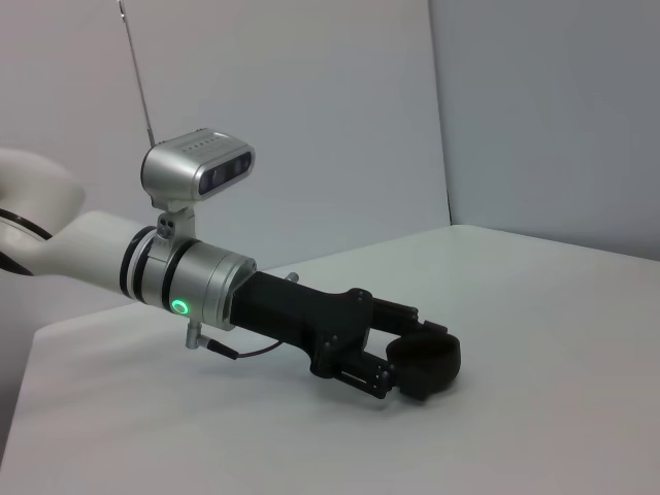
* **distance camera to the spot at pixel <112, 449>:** 41.9 centimetres
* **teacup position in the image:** <433, 356>
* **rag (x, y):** no rag in view
